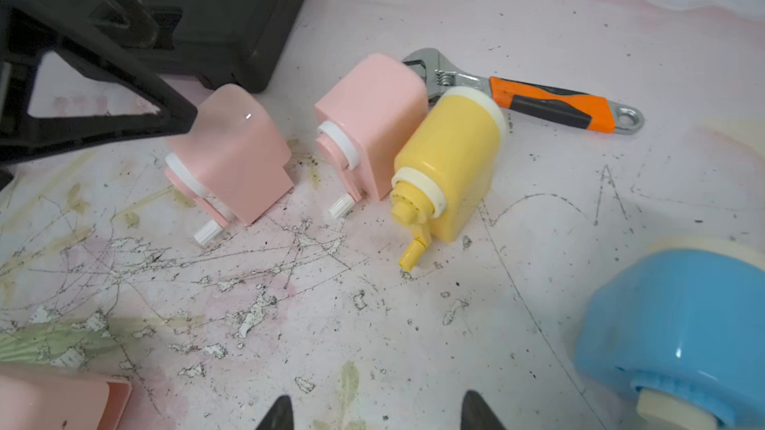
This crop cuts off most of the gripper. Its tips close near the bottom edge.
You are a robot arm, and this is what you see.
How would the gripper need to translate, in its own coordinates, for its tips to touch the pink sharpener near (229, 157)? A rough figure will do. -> 10cm left, 2cm up, 16cm forward.
